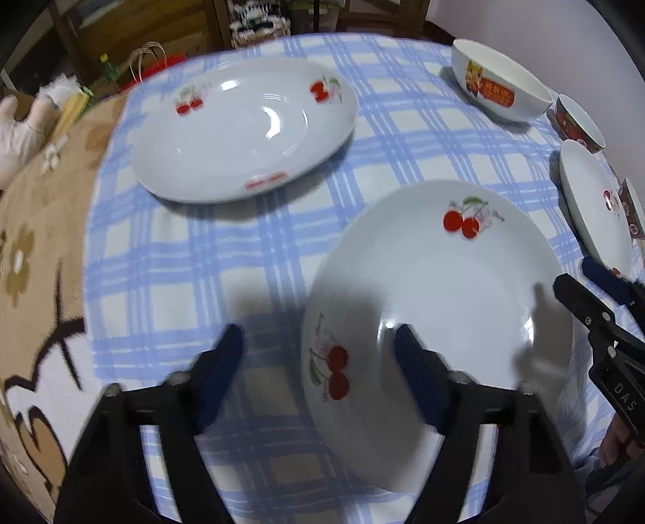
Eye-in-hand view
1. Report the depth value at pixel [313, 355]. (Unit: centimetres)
10.9 cm or so.
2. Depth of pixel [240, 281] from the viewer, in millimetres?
Around 140 mm.
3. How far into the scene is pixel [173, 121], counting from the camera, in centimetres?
Estimated at 18.0 cm.
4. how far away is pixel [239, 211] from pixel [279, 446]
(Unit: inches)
It's about 5.8 in.
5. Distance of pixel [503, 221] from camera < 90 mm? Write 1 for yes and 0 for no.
0
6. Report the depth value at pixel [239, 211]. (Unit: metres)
Somewhere near 0.154 m.
